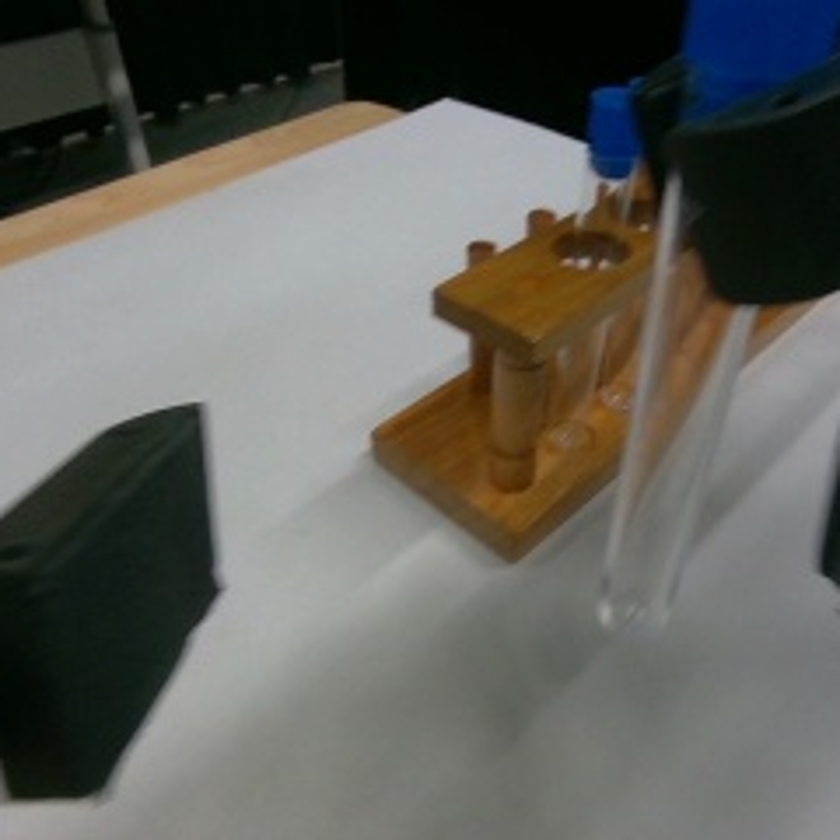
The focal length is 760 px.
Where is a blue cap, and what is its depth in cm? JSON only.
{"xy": [754, 40], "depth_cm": 8.5}
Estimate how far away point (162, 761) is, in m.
0.193
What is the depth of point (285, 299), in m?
0.356
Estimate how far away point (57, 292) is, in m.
0.360
